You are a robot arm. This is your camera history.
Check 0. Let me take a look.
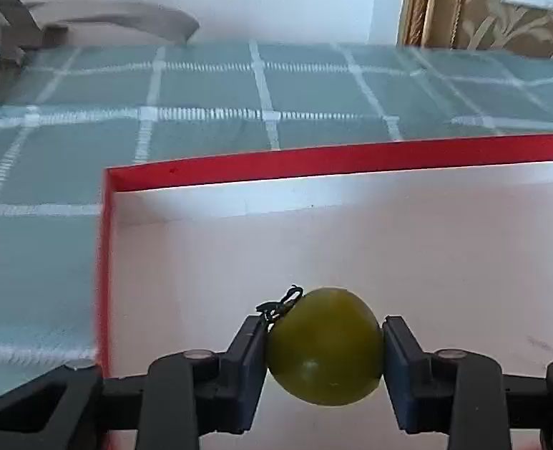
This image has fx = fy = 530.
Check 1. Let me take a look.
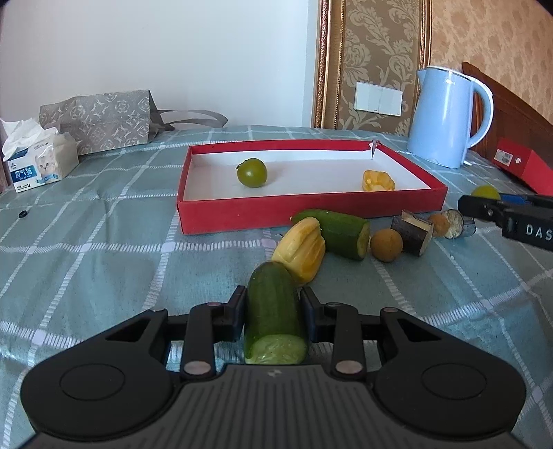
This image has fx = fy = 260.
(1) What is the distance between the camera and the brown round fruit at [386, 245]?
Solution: 20 cm.
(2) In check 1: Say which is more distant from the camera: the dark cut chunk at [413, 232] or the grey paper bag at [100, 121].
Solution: The grey paper bag.
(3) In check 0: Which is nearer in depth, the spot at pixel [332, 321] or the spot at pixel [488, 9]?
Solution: The spot at pixel [332, 321].
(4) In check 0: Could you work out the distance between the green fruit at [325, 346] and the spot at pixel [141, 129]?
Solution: 27 cm.
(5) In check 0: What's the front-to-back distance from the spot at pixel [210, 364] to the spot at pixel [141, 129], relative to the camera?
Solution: 26 cm.
